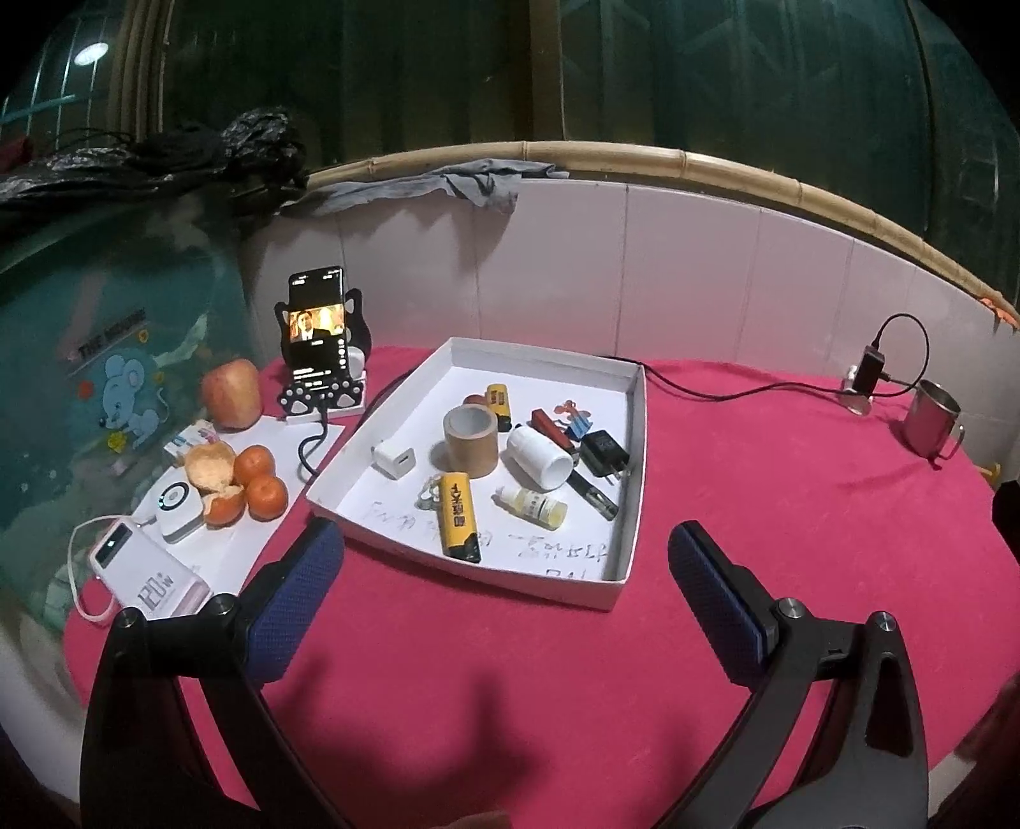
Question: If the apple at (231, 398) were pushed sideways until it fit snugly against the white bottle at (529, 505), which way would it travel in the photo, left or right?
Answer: right

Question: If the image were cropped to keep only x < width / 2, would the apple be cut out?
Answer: no

